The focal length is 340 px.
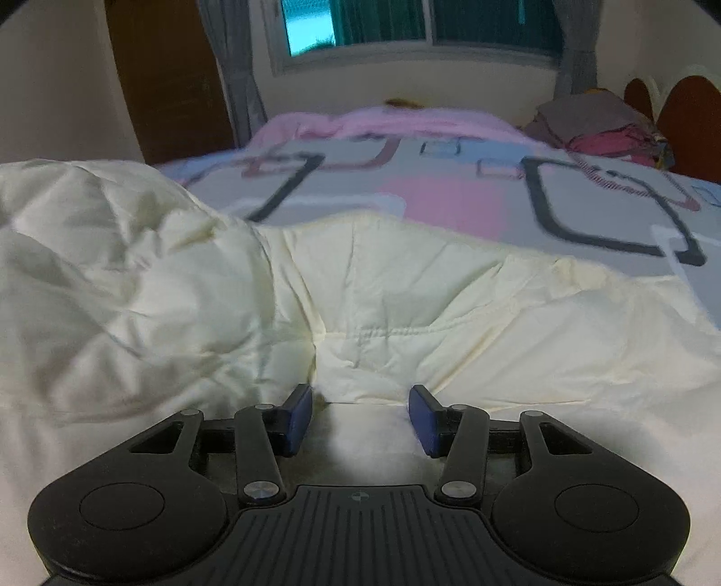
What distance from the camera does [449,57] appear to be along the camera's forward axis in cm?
132.1

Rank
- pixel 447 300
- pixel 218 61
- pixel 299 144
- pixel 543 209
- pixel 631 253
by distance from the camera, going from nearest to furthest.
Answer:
pixel 447 300
pixel 631 253
pixel 543 209
pixel 299 144
pixel 218 61

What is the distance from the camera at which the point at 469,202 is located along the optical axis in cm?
33.5

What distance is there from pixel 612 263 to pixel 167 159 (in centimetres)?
245.6

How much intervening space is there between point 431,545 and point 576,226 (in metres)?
0.35

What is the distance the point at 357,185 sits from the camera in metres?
0.40

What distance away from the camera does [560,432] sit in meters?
0.07

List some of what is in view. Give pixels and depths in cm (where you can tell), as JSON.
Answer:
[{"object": "cream quilted blanket", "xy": [360, 288]}, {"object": "brown door", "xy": [171, 81], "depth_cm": 146.9}, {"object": "brown headboard", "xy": [694, 117]}, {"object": "window", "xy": [405, 22]}]

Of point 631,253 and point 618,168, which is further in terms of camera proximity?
point 618,168

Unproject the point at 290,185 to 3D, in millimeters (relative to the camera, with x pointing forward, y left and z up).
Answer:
(426, 95, 171)

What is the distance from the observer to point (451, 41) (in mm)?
1279

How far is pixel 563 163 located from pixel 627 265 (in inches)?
10.63

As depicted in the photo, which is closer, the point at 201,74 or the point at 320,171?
the point at 320,171

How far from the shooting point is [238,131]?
5.258ft

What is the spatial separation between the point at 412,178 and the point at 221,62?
169.6 centimetres

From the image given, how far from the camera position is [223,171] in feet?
1.69

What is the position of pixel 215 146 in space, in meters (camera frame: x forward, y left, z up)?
(1.766, 0.906, 1.022)

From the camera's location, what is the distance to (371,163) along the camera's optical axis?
1.473 feet
